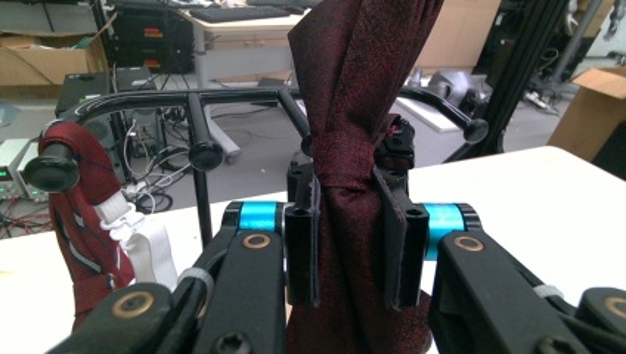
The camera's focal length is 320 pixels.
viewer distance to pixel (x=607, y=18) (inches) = 115.2
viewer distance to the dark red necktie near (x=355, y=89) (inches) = 3.1
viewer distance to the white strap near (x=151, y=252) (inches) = 5.3
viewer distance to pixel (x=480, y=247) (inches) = 2.6
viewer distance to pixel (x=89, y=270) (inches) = 5.8
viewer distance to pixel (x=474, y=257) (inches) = 2.5
